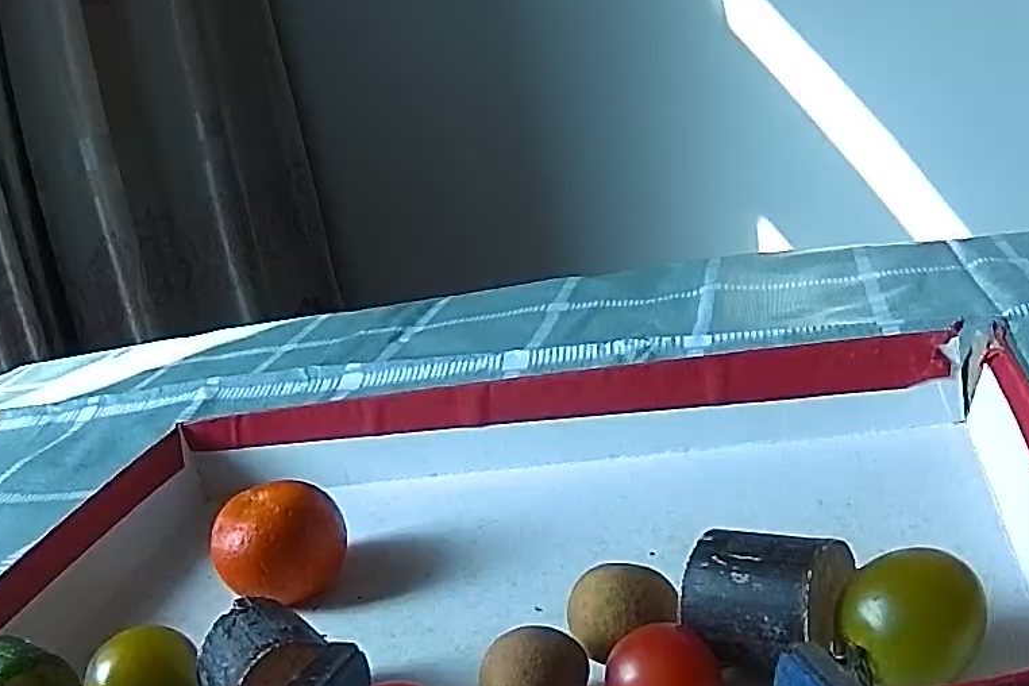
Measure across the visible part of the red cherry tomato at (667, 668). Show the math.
True size: about 2.6 cm
Endpoints: (606, 673), (719, 665)
Size in pixels = sqrt((719 - 606)^2 + (673 - 665)^2) = 113 px
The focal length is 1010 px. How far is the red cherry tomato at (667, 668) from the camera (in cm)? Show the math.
Distance = focal length * true size / size in pixels = 1010 * 2.6 / 113 = 23.2 cm
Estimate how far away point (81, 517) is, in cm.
33.5
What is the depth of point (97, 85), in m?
1.013
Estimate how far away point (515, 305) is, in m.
0.617
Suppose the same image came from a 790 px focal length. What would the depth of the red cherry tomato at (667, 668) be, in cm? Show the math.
Distance = focal length * true size / size in pixels = 790 * 2.6 / 113 = 18.2 cm
